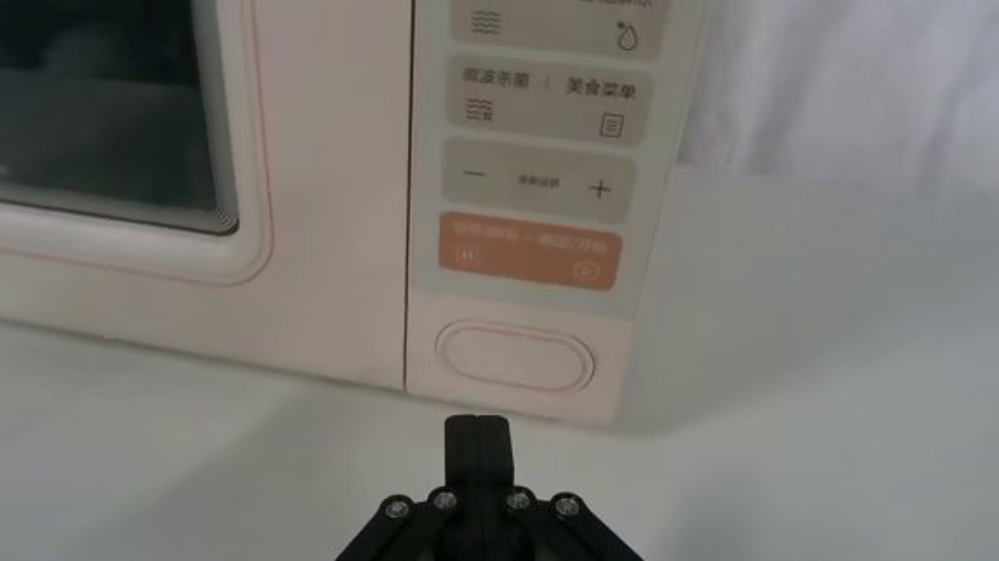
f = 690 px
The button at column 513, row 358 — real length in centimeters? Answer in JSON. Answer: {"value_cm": 5.7}
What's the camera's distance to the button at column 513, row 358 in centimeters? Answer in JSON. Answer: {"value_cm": 24.8}
